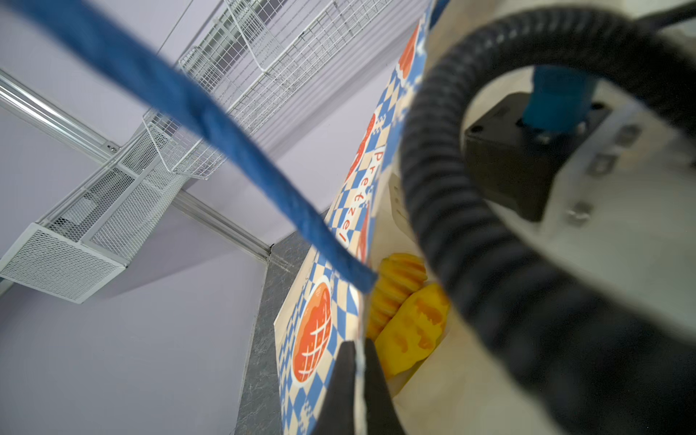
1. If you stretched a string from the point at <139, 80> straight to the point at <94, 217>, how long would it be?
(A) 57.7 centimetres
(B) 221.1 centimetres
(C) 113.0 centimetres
(A)
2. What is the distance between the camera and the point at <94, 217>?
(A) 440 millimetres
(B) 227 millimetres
(A)
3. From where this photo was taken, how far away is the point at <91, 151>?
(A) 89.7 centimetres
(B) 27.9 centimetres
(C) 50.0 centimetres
(C)
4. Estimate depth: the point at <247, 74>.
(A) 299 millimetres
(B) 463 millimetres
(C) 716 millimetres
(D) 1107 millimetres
(B)
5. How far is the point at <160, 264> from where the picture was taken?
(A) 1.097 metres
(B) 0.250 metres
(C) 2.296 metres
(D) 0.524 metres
(D)
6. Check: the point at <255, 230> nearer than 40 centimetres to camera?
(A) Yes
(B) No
(B)
